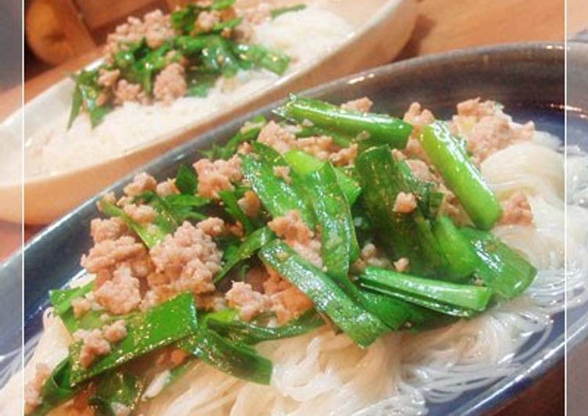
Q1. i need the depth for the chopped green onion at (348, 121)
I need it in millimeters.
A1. 382

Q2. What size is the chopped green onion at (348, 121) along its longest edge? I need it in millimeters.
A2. 43

